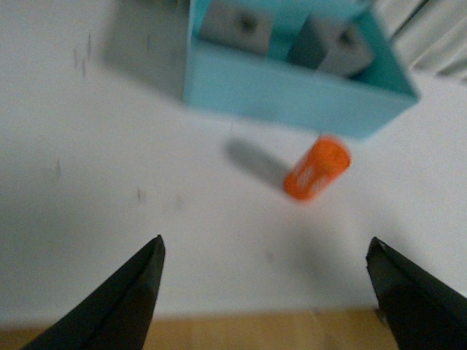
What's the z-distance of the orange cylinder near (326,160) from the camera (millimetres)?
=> 305 mm
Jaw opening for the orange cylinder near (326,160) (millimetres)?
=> 42 mm
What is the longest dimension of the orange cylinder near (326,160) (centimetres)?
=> 8.6 cm
